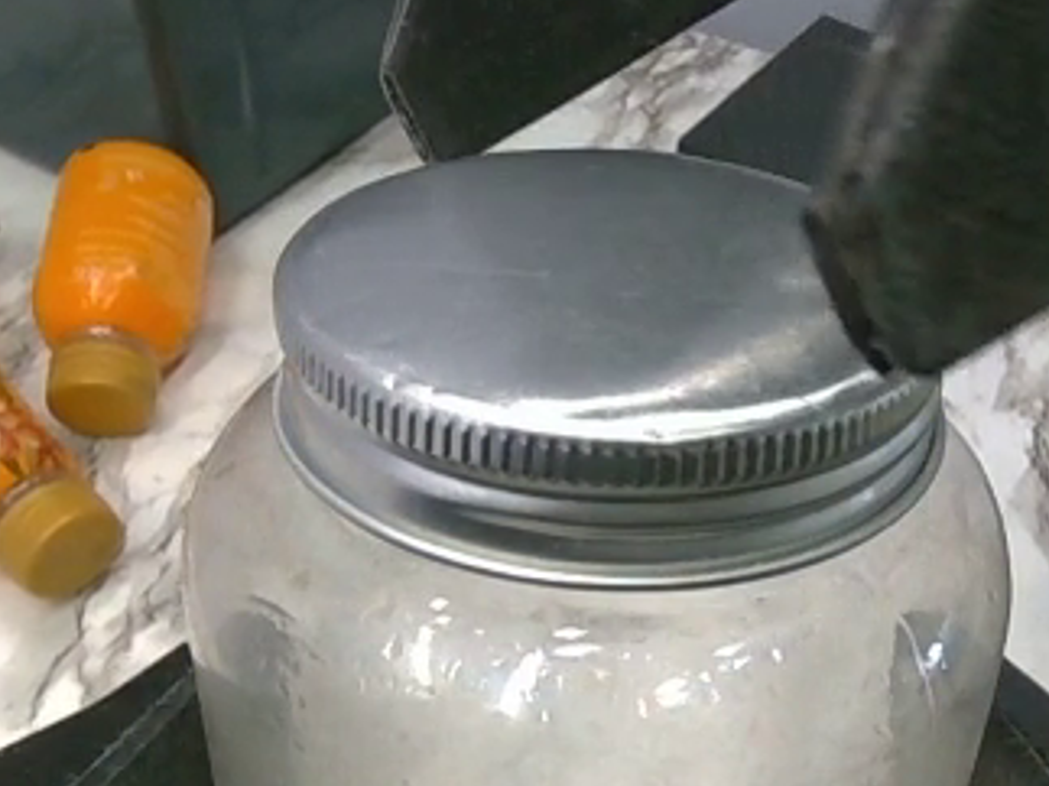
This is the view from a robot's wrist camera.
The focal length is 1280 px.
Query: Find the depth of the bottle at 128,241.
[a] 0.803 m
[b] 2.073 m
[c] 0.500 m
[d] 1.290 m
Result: c
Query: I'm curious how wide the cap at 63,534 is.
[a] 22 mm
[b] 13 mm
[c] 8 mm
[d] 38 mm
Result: d
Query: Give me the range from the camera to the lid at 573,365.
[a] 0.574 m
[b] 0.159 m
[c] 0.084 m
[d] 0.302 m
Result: c
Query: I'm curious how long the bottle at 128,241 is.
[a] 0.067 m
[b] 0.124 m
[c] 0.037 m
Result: b
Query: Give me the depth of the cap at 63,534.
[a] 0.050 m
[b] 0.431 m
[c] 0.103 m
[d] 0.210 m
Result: b
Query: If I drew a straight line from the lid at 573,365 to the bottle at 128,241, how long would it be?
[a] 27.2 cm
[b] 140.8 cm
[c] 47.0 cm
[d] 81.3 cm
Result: c
